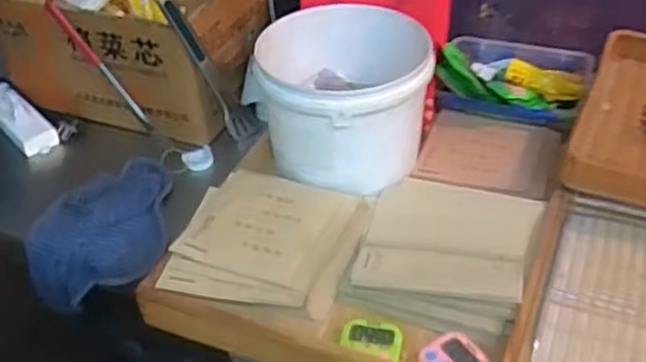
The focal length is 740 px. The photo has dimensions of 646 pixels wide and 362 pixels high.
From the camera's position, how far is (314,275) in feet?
2.691

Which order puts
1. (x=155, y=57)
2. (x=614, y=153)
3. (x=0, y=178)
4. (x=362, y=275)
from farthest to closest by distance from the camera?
(x=0, y=178) > (x=155, y=57) > (x=614, y=153) > (x=362, y=275)

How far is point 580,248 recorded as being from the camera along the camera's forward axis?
818 millimetres

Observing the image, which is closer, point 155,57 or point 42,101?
point 155,57

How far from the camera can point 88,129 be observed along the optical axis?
1.184 m

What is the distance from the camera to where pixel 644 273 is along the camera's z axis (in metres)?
0.802

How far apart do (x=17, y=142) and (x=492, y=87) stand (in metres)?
0.709

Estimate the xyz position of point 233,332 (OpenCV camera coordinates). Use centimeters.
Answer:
(-9.5, 16.2, 79.1)

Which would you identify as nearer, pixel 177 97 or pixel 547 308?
pixel 547 308

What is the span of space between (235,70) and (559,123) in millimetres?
487

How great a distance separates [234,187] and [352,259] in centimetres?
18.6

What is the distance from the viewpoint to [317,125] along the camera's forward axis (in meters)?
0.870

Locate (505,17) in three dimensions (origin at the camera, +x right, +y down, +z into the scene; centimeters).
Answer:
(30.1, -26.9, 121.6)

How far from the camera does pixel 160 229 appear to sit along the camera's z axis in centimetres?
99.2

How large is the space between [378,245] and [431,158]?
19.1cm

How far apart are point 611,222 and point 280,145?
405mm

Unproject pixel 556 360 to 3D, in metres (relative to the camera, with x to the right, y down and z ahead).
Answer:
(0.220, 0.170, 0.696)

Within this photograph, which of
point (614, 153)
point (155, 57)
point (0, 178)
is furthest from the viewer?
point (0, 178)

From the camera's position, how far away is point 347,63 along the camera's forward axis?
103.8 centimetres

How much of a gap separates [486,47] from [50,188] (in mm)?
718

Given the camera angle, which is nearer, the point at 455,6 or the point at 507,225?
the point at 507,225

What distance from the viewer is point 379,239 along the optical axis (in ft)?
2.880

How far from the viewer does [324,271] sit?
0.832 metres
